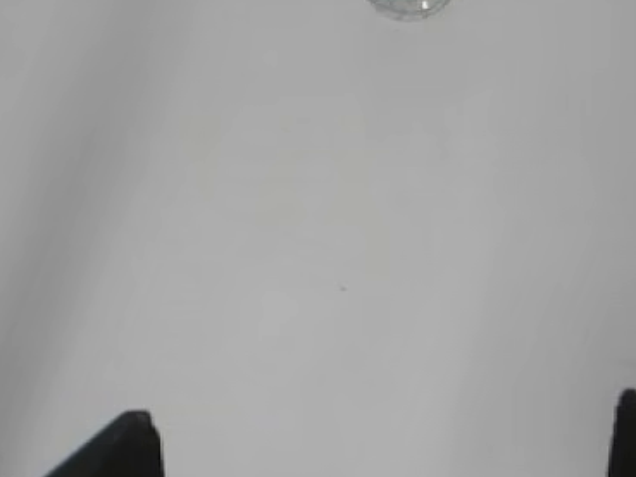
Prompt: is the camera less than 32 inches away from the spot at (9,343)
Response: yep

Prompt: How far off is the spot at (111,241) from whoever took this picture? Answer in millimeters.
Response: 488 millimeters

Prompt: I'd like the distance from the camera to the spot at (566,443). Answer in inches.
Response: 15.3 inches

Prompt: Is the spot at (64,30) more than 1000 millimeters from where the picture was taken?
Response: nope

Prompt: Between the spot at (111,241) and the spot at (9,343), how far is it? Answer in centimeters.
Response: 7.6 centimeters

